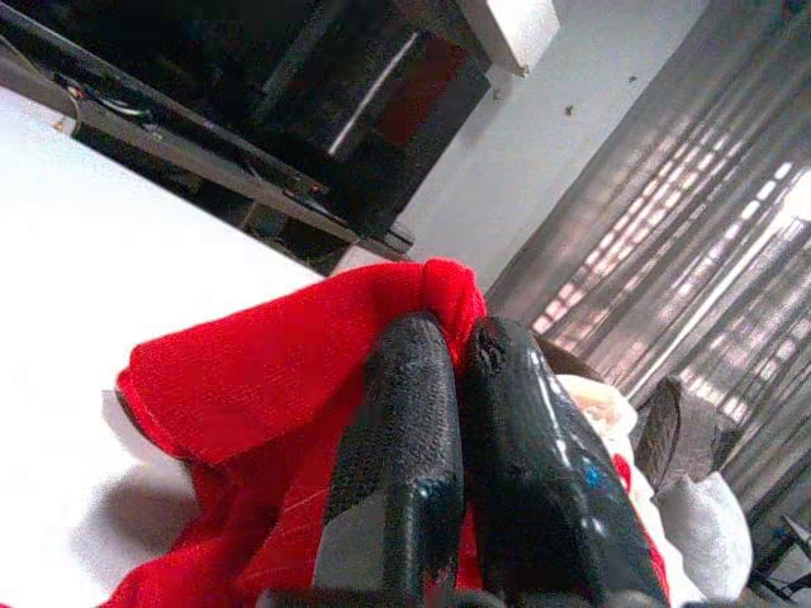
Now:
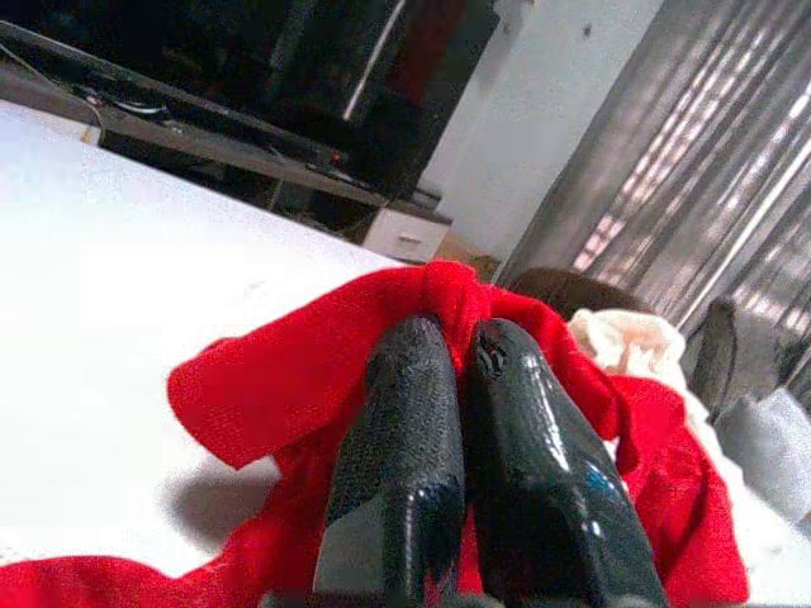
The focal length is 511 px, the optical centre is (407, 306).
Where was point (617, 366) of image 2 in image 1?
hidden
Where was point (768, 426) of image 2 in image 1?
[702, 509]
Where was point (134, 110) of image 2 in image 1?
[116, 109]
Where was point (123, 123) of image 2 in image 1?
[102, 119]
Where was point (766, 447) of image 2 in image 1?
[699, 531]
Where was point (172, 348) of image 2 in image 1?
[110, 351]
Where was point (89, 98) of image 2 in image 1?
[70, 88]
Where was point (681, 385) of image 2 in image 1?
[629, 457]
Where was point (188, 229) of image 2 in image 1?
[150, 232]
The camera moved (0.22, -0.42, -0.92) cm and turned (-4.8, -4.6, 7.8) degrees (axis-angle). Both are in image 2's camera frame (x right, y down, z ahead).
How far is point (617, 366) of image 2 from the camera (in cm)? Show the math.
Same point in image 1: hidden, so can't triangulate
Estimated depth: about 44.3 cm
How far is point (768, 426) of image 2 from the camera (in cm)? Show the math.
Same point in image 1: (702, 509)
Lens distortion: small
With the camera's turn undone = (702, 509) rotated by (4.8, 4.6, -7.8) degrees = (774, 425)
Shift in x = 774 - 768 = 6 px, too small to triangulate
Estimated depth: about 89.7 cm
